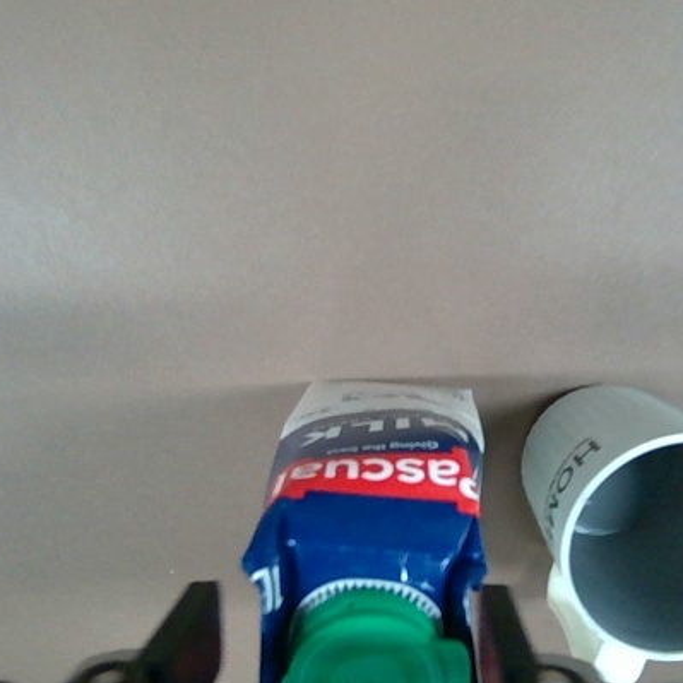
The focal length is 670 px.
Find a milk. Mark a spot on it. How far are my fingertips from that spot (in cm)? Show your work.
Where the fingertips would meet: pixel (347, 640), depth ≈ 16.4 cm
Milk: pixel (375, 562), depth ≈ 13.0 cm
Forward = object depth − fingertip depth = 13.0 − 16.4 = -3.4 cm
Right of the fingertips ≈ 0.8 cm
Down from the fingertips ≈ -2.8 cm
Distance = √(forward² + right² + down²) = √((-3.4)² + 0.8² + (-2.8)²) = 4.5 cm
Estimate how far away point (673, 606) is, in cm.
24.9
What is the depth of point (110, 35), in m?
0.281
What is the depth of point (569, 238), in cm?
29.2
